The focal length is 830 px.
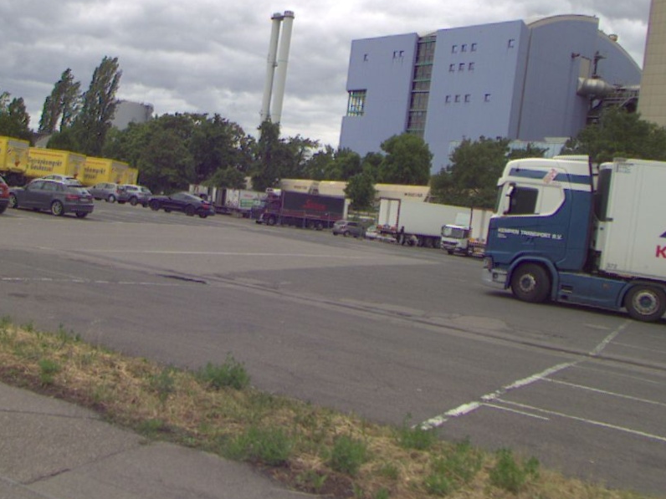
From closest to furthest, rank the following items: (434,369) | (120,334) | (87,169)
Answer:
(120,334)
(434,369)
(87,169)

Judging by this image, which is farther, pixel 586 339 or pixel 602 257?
pixel 602 257

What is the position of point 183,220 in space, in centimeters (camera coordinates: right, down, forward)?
(-826, -156, 4478)

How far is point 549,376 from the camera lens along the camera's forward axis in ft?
36.5

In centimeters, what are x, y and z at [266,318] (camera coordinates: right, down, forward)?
(-102, 99, 1243)

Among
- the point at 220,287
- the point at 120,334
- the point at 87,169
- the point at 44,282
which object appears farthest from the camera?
the point at 87,169

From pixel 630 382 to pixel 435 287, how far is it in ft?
41.5

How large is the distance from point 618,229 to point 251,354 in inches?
640

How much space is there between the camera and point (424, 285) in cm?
2482

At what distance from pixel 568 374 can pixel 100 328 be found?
6331mm

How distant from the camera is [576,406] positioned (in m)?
8.87

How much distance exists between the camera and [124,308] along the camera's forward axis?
34.9 feet

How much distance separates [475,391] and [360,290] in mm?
12153

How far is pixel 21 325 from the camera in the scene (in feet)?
25.4

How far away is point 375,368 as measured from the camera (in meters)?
9.09

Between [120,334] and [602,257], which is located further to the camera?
[602,257]

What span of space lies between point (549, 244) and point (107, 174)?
189 ft

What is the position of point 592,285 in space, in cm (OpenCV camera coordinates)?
(666, 86, 2283)

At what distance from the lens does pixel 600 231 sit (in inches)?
905

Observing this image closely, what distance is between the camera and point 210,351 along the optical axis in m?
8.36

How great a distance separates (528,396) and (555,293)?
48.3ft

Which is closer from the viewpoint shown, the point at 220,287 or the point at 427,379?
the point at 427,379

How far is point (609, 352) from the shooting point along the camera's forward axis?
16.3m
